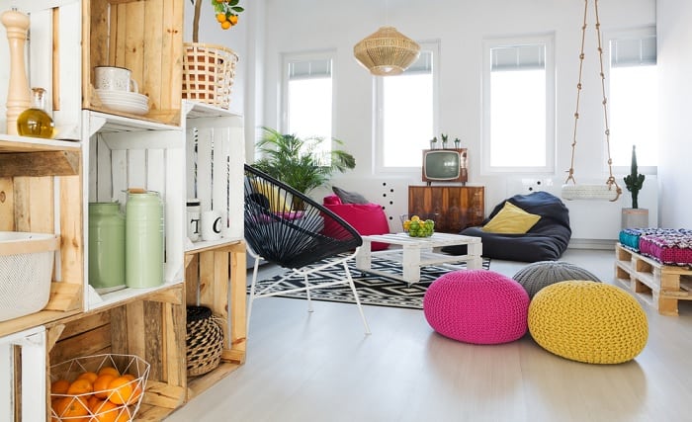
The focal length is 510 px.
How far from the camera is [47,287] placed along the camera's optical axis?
1.20 m

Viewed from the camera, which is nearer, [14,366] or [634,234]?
[14,366]

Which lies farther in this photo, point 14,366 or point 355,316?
point 355,316

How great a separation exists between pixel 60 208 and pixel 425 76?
582cm

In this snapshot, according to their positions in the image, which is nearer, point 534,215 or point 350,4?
point 534,215

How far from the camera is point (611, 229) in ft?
18.8

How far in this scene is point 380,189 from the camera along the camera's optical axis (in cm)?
649

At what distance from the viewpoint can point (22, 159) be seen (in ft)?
4.31

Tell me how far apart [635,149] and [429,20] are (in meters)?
2.87

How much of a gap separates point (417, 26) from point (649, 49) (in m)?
2.71

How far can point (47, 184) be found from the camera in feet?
4.23

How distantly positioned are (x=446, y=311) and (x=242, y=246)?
0.97 m

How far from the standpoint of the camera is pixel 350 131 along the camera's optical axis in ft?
21.9

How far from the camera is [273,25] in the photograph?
6996 millimetres

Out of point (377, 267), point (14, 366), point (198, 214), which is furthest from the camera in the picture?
point (377, 267)

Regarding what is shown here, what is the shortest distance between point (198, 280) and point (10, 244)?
97cm

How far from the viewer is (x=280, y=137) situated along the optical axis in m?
6.28

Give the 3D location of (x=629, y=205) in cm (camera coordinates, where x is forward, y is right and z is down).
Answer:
(568, 317, -7)

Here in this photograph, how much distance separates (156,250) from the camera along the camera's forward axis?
151 centimetres

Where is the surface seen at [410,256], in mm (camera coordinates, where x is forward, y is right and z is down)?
(3434, 439, 308)

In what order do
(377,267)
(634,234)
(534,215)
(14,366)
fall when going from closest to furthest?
(14,366), (634,234), (377,267), (534,215)

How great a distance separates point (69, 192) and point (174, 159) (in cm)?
40

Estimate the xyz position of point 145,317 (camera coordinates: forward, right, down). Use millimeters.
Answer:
(1721, -679, 362)
